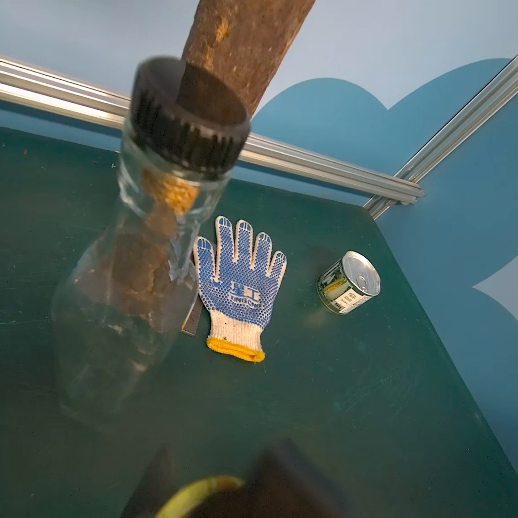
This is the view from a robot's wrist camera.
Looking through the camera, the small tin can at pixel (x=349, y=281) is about 16.4in away.
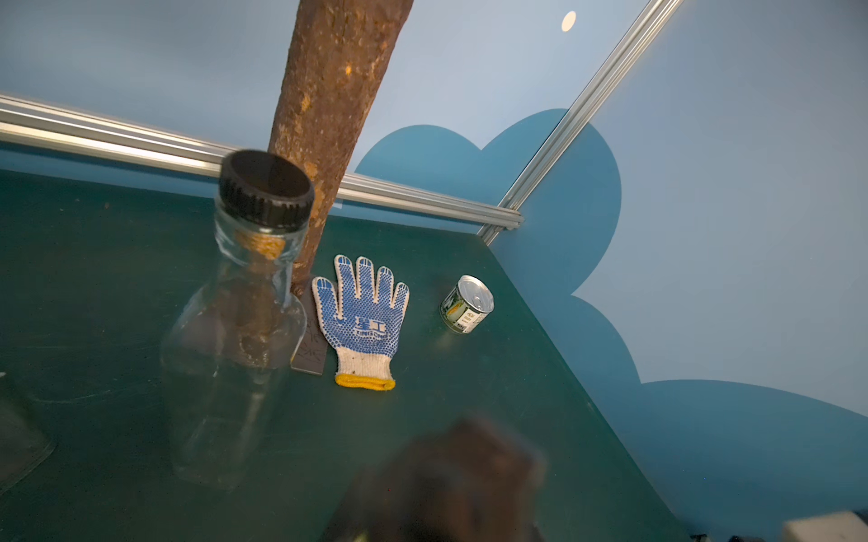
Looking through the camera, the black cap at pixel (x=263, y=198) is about 3.5in away.
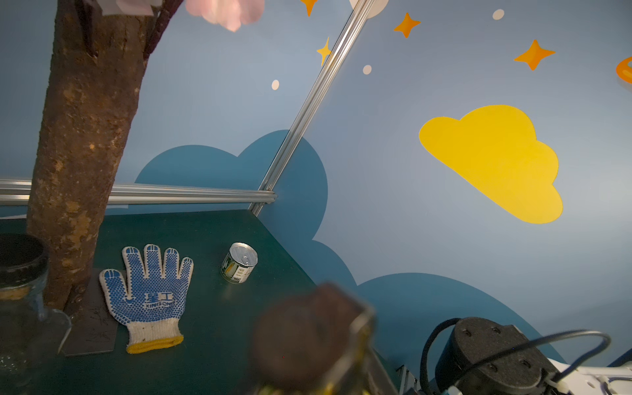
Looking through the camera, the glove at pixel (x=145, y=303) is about 14.7in away.
